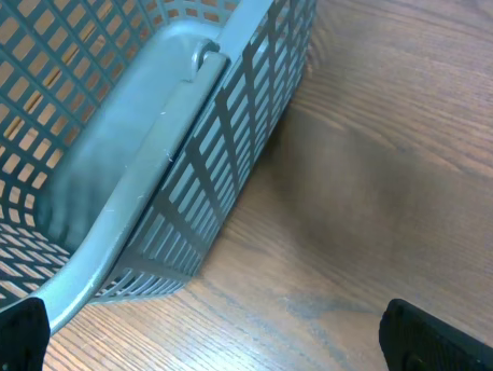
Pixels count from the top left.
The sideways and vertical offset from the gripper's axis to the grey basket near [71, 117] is 18 centimetres left and 3 centimetres down.
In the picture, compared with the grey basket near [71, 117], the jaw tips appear lower.
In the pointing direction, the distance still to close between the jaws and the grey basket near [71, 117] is 37 centimetres.
